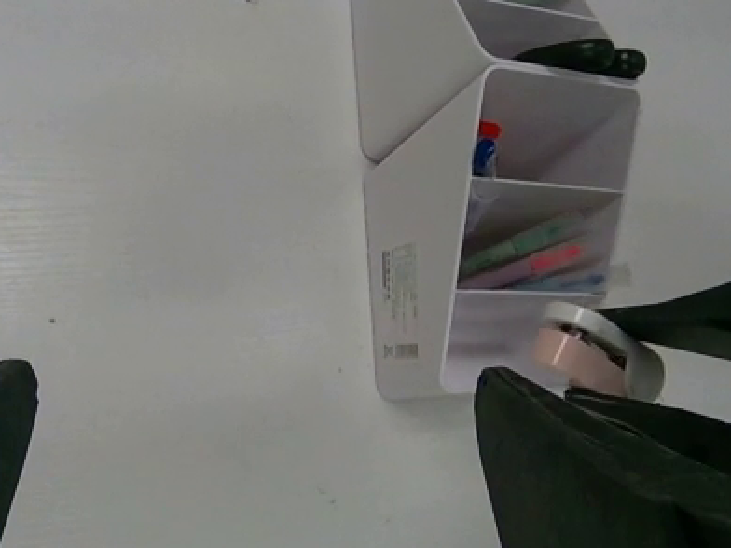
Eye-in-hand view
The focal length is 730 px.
Estimate the distance from the camera to the spot at x=640, y=64. roughly 37.2 cm
Compute the norm of the vector from the spot at x=260, y=388 to the spot at x=446, y=138. roughly 16.5 cm
So how far away from us is the spot at x=213, y=170 in this picture? roughly 41.6 cm
the depth at the spot at x=560, y=461? roughly 10.8 cm
